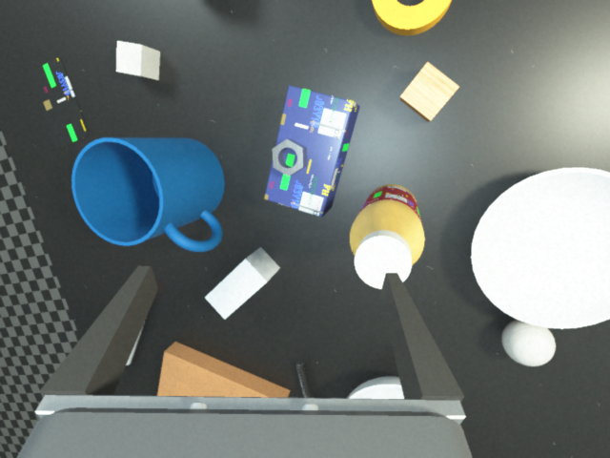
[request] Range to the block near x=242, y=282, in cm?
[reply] 34.5 cm
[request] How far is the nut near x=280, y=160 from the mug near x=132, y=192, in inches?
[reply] 6.7 in
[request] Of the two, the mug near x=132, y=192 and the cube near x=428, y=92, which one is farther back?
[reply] the mug
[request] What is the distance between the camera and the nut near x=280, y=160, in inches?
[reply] 11.4 in
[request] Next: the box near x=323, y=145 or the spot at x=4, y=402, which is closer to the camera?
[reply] the box near x=323, y=145
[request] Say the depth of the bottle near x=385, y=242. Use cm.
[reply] 18.6 cm
